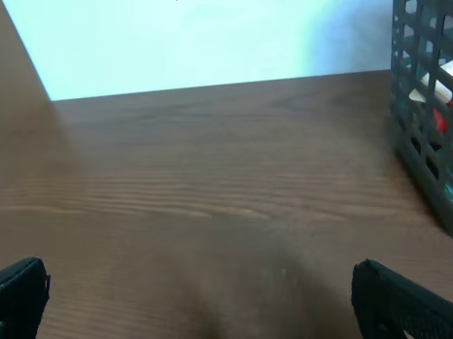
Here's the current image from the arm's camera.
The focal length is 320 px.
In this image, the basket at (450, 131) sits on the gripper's right.
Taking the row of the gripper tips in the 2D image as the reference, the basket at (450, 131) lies above it.
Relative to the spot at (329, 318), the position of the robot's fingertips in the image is higher.
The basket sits 22.7 cm from the camera.
